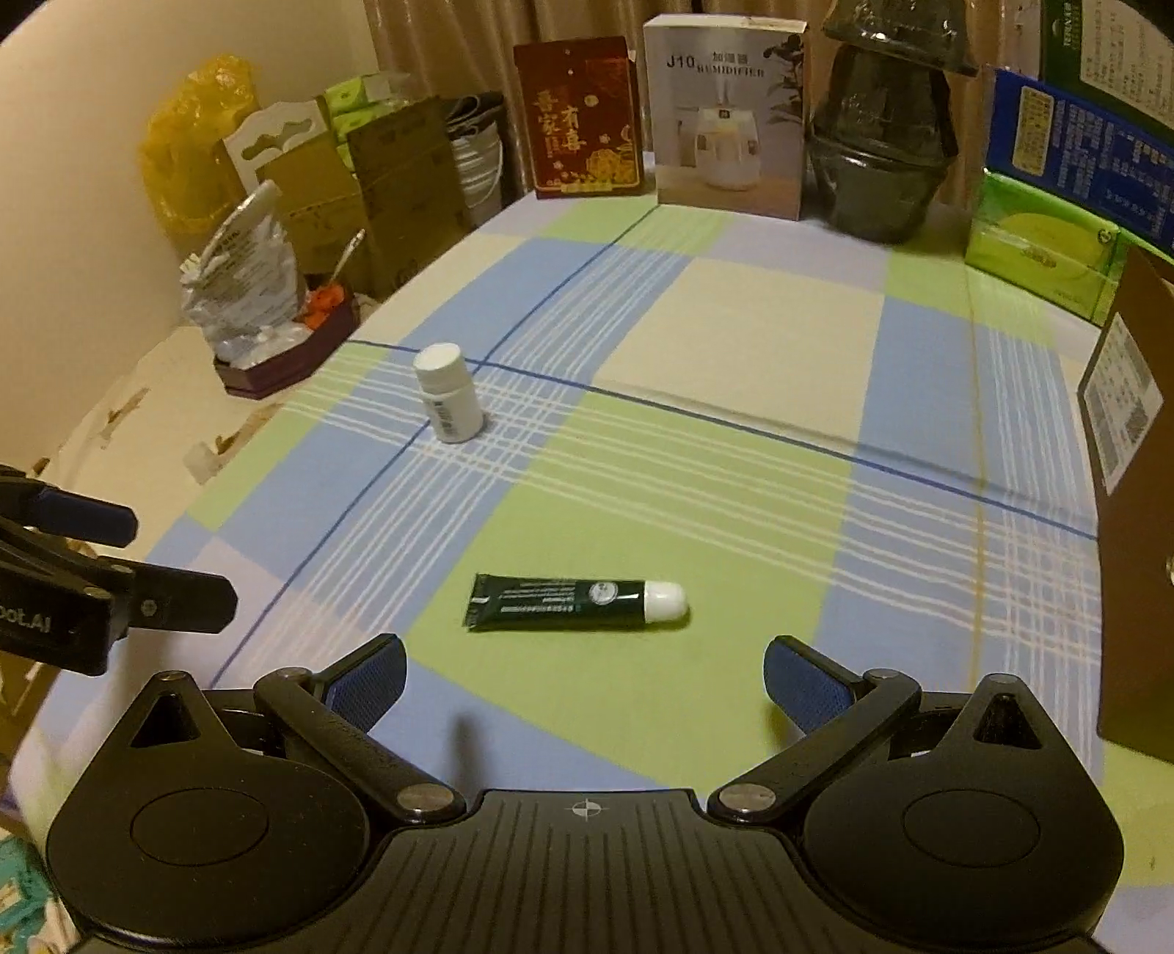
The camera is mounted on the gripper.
How wide is the tube at 577,602, for grasping purposes? A rough figure will do. Tell me briefly.
Somewhere near 2 centimeters.
Distance of the humidifier box at 726,118 relative to the bottle at 447,404? A rough figure will do. Tell me briefly.
Somewhere around 34 centimeters.
distance the red box at 579,122 and the dark wrapped pot at 880,139
A rough figure will do. Answer in a sentence.
The distance is about 26 centimeters.
Compute the real length of the bottle at 447,404. A rough figure will do. Tell me briefly.
About 5 centimeters, I think.
What size is the tube at 577,602 along its longest edge? A rough figure will do. Answer in a sentence.
I'd guess 8 centimeters.
Does a 1 centimeter opening suffice to grasp the bottle at 447,404 across its width? Answer yes or no.
no
Say the depth of the red box at 579,122. A rough figure will do. Answer in a sentence.
It's roughly 41 centimeters from the lens.
